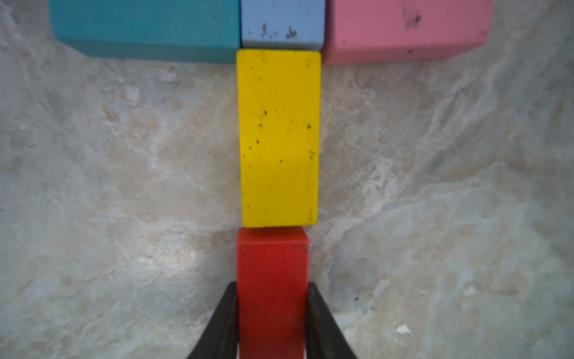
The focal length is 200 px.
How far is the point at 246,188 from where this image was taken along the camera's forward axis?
0.08 m

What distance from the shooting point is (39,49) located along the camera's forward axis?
0.249ft

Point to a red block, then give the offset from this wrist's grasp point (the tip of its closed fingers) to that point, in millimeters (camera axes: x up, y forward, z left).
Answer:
(272, 267), offset (18, -14, 2)

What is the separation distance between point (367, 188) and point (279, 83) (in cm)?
6.2

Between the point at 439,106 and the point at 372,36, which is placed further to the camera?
the point at 439,106

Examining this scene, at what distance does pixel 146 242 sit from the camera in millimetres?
91

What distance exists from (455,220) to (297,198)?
0.09 meters

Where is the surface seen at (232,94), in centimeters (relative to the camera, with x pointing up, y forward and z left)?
(3.3, 8.5, 1.8)

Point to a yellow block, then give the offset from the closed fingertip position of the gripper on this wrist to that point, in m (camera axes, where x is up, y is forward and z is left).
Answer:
(278, 137), offset (0.065, -0.020, -0.001)

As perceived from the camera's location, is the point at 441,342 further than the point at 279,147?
Yes

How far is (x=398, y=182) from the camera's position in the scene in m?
0.10

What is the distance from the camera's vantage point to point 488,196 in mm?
105

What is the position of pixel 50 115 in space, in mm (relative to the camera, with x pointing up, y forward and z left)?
(24, 80, 89)

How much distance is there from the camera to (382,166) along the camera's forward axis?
0.317 ft

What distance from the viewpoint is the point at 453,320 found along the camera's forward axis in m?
0.11

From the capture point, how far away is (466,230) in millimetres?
106

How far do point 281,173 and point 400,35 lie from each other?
65 millimetres

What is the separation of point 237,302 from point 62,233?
0.08 meters
